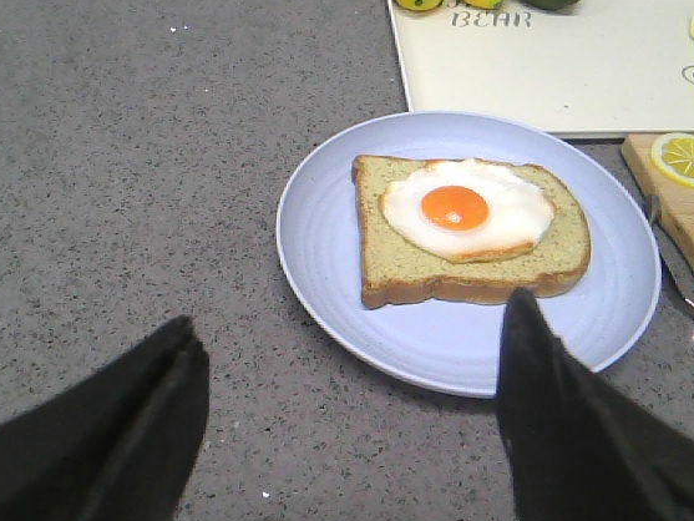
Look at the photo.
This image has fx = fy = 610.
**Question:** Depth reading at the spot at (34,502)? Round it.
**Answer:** 7 centimetres

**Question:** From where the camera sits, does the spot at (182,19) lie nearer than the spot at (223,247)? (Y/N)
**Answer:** N

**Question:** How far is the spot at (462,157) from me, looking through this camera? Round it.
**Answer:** 43 centimetres

